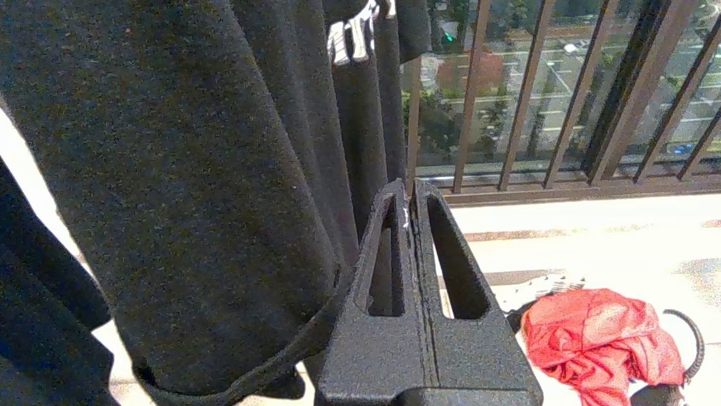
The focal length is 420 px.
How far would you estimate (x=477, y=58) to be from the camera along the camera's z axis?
0.893m

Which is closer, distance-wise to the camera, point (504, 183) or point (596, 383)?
point (596, 383)

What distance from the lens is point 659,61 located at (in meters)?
0.897

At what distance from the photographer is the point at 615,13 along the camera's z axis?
2.742 ft

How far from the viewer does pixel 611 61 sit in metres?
0.917

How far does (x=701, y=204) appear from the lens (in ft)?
3.556

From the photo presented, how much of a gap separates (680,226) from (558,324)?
70.5cm

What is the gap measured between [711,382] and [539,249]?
51.9cm

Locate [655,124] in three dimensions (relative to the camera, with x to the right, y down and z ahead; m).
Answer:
(0.742, -0.196, 1.033)

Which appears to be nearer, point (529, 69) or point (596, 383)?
point (596, 383)

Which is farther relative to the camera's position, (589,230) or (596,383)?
(589,230)

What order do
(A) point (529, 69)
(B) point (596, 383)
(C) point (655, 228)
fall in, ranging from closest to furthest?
(B) point (596, 383)
(A) point (529, 69)
(C) point (655, 228)

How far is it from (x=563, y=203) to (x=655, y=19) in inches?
18.42

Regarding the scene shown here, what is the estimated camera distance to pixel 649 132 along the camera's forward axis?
1047 millimetres

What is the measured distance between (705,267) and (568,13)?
0.948m

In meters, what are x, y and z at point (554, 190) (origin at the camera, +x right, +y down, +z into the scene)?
(0.525, -0.033, 1.126)

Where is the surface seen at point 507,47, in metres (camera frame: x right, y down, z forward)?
(0.311, -0.328, 0.883)

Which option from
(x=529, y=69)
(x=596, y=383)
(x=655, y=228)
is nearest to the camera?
(x=596, y=383)

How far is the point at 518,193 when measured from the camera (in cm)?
112.6

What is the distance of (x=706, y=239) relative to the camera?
1197 mm

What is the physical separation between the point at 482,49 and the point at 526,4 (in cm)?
11.5

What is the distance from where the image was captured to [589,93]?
98.0 centimetres

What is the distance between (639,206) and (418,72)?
709 millimetres
